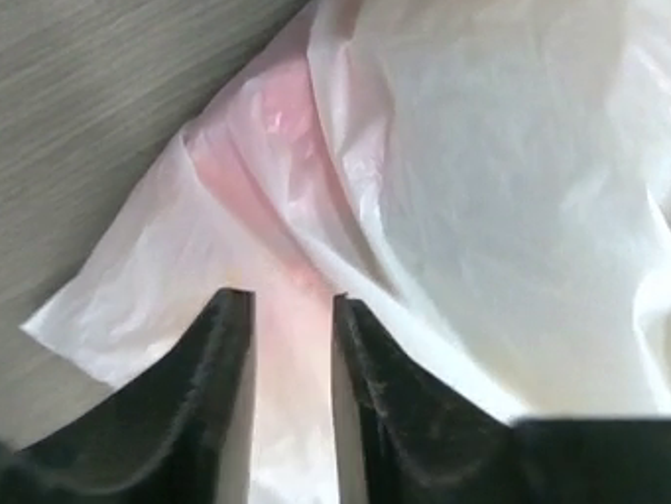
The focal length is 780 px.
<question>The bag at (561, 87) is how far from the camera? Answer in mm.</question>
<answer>Approximately 207 mm.</answer>
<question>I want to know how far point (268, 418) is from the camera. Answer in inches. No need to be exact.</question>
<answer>Approximately 10 in.</answer>
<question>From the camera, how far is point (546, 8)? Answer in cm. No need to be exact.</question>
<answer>Approximately 22 cm.</answer>
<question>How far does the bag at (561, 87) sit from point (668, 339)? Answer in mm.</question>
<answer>Approximately 74 mm.</answer>
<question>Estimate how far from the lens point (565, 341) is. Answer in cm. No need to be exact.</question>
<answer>Approximately 22 cm.</answer>
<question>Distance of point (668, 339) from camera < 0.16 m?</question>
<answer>No.</answer>
